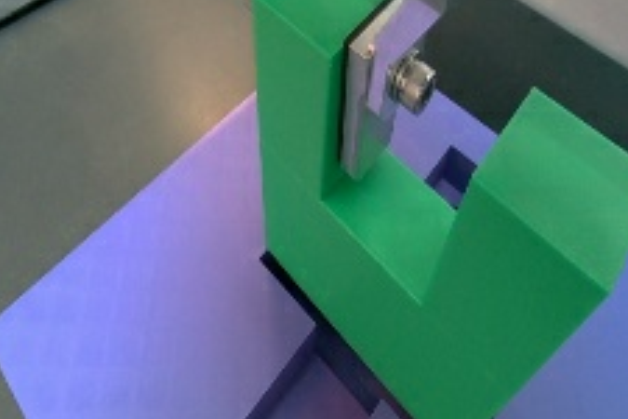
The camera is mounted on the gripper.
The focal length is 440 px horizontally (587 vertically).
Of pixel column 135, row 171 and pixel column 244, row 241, pixel column 135, row 171 is lower.
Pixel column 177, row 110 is 0 millimetres above the table.
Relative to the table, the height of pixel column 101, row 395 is 53 millimetres.
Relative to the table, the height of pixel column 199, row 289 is 52 millimetres.
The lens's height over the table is 219 millimetres.
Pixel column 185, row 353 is 52 millimetres above the table.
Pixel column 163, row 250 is 53 millimetres above the table.
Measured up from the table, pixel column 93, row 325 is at 53 millimetres.
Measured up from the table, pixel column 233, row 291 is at 52 millimetres.
